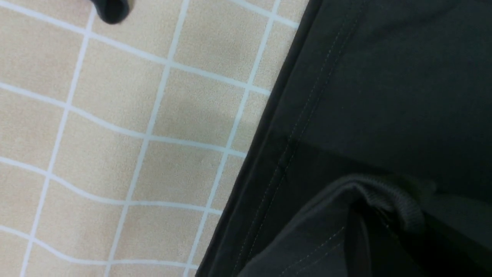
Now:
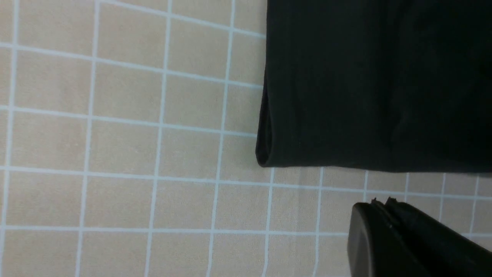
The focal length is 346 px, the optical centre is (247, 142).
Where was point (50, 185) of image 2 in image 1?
out of view
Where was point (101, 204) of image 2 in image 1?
out of view
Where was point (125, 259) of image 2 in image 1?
out of view
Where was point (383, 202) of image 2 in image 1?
on the gripper
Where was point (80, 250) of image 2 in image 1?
out of view
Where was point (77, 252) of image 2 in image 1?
out of view
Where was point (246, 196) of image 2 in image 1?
out of view
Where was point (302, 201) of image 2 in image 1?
out of view
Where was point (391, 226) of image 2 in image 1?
on the gripper
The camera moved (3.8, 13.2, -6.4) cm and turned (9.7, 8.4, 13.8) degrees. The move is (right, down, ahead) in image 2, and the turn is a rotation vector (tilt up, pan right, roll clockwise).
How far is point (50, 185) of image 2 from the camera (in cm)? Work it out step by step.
Same point in image 1: out of view, so can't triangulate
Depth: about 24.3 cm
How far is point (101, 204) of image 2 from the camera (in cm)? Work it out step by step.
Same point in image 1: out of view, so can't triangulate
Depth: about 25.5 cm
